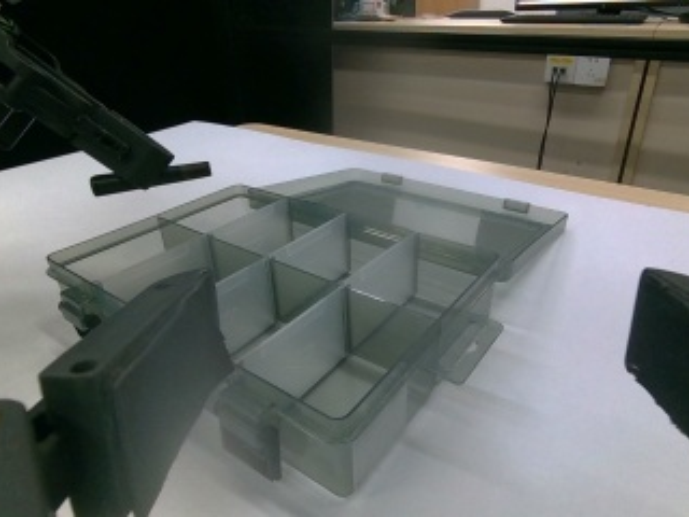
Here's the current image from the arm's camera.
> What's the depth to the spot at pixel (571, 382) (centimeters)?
Around 20.5 cm
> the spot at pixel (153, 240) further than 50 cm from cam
No
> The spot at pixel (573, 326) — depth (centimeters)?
Around 24.1 cm
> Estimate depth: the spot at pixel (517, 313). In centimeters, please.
Around 25.4 cm
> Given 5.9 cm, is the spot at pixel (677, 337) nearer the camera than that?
No
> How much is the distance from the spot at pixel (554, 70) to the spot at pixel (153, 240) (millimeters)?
Around 1334 mm
